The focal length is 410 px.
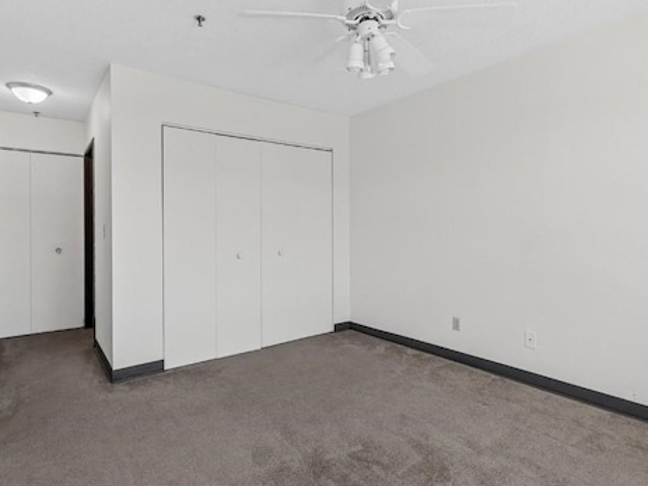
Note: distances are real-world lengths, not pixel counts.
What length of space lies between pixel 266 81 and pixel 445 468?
2970mm

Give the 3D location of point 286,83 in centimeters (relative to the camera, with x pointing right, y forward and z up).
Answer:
(-33, 339, 136)

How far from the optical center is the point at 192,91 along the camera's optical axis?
10.9 ft

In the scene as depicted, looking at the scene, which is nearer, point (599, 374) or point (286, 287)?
point (599, 374)

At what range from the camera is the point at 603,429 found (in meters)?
2.38

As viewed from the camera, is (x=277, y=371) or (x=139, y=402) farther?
(x=277, y=371)

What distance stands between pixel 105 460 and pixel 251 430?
2.42ft

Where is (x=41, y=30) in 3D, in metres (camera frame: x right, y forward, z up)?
(-1.74, 2.39, 1.31)

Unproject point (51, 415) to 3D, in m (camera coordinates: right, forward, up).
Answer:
(-1.67, 2.45, -1.04)

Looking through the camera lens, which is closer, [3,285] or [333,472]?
[333,472]

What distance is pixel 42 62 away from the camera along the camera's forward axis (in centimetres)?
285

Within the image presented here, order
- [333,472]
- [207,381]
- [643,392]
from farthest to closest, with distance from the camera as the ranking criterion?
[207,381]
[643,392]
[333,472]

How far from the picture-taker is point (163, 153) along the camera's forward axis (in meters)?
3.20

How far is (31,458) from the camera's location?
6.58ft

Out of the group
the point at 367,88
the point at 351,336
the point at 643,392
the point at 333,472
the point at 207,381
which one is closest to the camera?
the point at 333,472

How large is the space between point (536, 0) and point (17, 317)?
17.1ft

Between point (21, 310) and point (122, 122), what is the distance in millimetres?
2603

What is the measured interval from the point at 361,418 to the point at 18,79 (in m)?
3.67

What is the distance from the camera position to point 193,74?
3.17 metres

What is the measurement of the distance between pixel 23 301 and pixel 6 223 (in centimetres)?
84

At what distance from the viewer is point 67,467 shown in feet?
6.39

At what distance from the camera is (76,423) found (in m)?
2.36

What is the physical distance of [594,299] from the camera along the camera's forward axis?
2.68 meters
